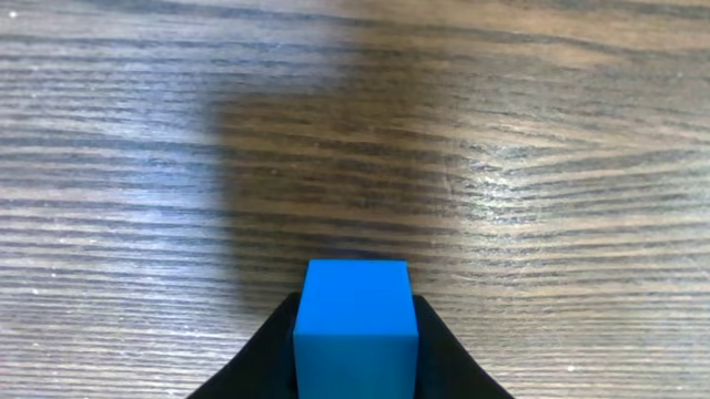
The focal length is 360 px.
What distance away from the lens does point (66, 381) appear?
0.118m

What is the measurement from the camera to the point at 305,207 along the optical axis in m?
0.090

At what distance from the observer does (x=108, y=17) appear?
7.4cm

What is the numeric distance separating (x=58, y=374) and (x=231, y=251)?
0.079 metres

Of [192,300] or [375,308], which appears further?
[192,300]

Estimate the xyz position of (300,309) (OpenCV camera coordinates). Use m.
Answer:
(-0.012, 0.023, 0.079)

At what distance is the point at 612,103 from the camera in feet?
0.261

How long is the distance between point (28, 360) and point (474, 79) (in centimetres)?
15.4

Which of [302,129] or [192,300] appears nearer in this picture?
[302,129]

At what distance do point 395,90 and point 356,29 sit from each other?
15 millimetres

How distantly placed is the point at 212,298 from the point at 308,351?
1.67 inches

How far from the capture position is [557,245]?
0.308 feet

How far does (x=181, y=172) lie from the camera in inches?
3.44

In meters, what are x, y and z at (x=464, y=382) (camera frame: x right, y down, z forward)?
(0.019, 0.030, 0.061)

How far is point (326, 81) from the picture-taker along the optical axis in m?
0.078

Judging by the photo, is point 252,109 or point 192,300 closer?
point 252,109

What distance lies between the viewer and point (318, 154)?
0.085 metres

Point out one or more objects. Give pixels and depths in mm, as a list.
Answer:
- blue cube (355, 321): 76 mm
